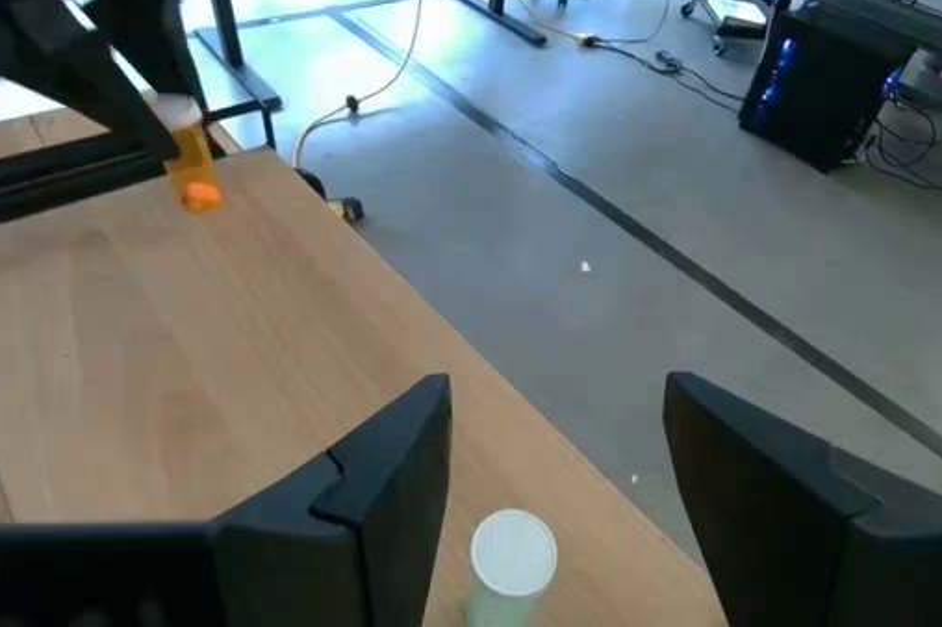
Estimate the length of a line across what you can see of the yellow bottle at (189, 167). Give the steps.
True size: about 6.5 cm
Opposite edges: (172, 96), (200, 211)
Apparent size = sqrt((200 - 172)^2 + (211 - 96)^2) = 118 px
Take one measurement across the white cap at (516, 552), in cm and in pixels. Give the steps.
True size: about 2.6 cm
Opposite edges: (471, 552), (557, 552)
Apparent size = 557 - 471 = 86 px
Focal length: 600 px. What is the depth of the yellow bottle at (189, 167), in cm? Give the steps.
Depth = focal length * true size / apparent size = 600 * 6.5 / 118 = 33.1 cm
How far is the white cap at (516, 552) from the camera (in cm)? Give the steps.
Depth = focal length * true size / apparent size = 600 * 2.6 / 86 = 18.1 cm
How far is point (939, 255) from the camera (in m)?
2.122
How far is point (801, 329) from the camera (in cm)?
178.5
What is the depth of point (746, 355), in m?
1.684
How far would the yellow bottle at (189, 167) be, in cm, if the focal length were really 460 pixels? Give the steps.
Depth = focal length * true size / apparent size = 460 * 6.5 / 118 = 25.3 cm
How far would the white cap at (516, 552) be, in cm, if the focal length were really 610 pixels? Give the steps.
Depth = focal length * true size / apparent size = 610 * 2.6 / 86 = 18.4 cm
